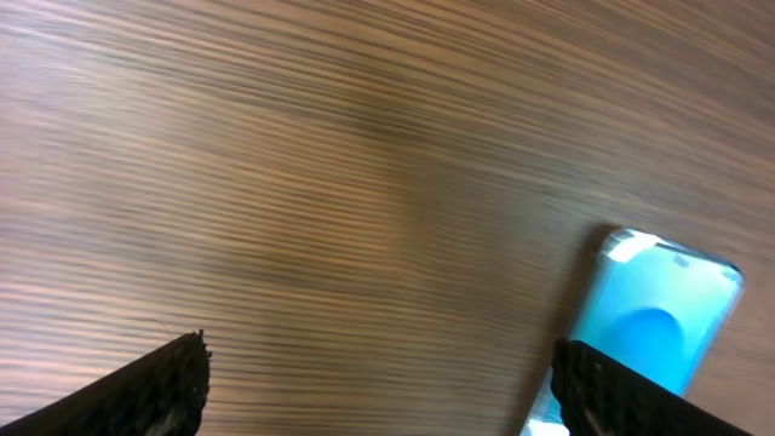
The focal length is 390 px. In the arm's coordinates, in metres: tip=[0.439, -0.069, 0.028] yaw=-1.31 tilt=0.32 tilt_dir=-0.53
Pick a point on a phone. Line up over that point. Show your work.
Phone: pixel (666, 290)
Going straight down, the gripper lands at: (358, 293)
Error right in the image ≈ 0.123 m
Error up in the image ≈ -0.008 m
Image right, in the arm's axes = (cos(yaw), sin(yaw)) = (cos(-1.31), sin(-1.31)) = (0.258, -0.966)
Image up, in the arm's axes = (-sin(yaw), cos(yaw)) = (0.966, 0.258)
Move = error right × image right + error up × image up = 0.123 × (0.258, -0.966) + (-0.008) × (0.966, 0.258) = (0.024, -0.121) m
Goal = tip + move = (0.439, -0.069) + (0.024, -0.121) = (0.463, -0.190) m
Distance to move = √(0.024² + (-0.121)²) = 0.123 m
Lined up to begin with (within 0.02 m)? 0.123 ≥ 0.02, so no
